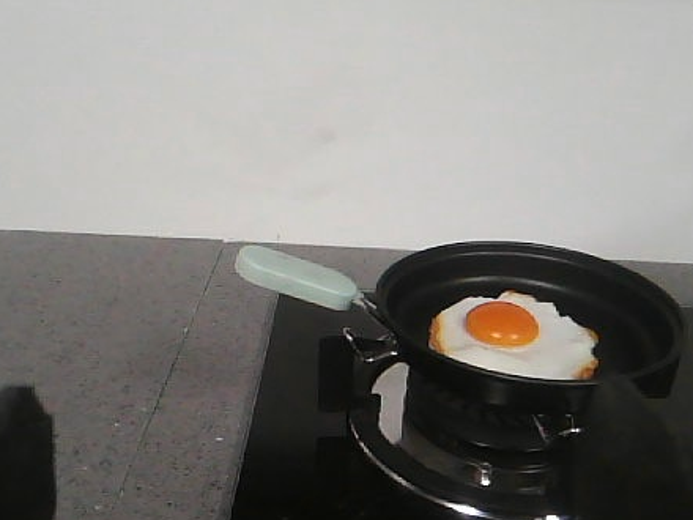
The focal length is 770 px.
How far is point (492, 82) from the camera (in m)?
0.645
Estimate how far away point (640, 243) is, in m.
0.712
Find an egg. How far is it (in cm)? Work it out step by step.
Pixel: (515, 336)
Edges: (432, 322), (596, 343)
Size in the image = sqrt((596 - 432)**2 + (343 - 322)**2) = 165 px
Physical size ~ 8.8 cm
Distance from the camera = focal length * physical size / size in the image = 770 * 8.8 / 165 = 41.1 cm
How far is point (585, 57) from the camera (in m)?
0.633
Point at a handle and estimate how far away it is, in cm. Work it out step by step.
Pixel: (296, 274)
Edges: (237, 258), (360, 298)
Size in the image = sqrt((360 - 237)**2 + (298 - 258)**2) = 129 px
Physical size ~ 6.7 cm
Distance from the camera = focal length * physical size / size in the image = 770 * 6.7 / 129 = 40.0 cm
